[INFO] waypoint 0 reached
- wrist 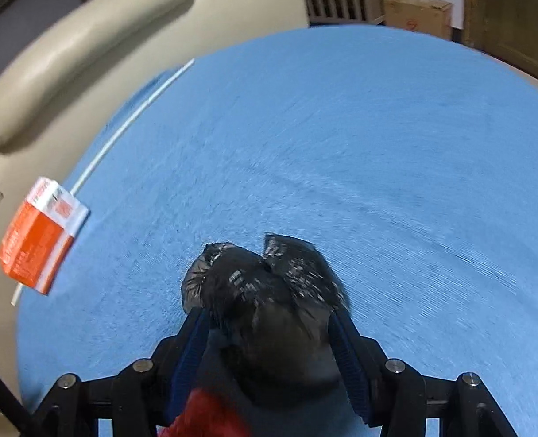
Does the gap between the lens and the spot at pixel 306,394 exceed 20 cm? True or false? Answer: False.
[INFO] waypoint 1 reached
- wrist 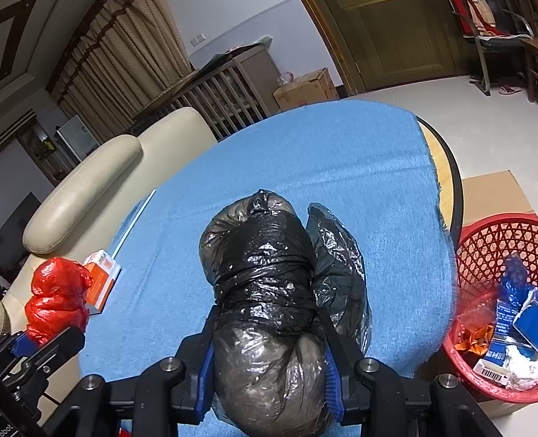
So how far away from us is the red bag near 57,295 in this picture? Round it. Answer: About 14 cm.
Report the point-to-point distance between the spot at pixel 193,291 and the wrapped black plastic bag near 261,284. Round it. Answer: About 30 cm.
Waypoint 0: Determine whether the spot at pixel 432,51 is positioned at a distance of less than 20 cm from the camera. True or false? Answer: False.
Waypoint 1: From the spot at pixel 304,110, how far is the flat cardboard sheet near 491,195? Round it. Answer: About 55 cm.
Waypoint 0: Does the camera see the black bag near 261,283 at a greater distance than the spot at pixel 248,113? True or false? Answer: False.
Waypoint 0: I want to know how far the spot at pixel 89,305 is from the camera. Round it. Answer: About 23 cm.
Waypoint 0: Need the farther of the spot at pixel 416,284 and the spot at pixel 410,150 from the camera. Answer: The spot at pixel 410,150.
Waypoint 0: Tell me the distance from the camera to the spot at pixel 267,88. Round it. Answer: About 34 cm.
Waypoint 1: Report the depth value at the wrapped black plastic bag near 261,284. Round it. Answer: About 11 cm.
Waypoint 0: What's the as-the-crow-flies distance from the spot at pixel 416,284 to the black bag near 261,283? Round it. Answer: About 11 cm.
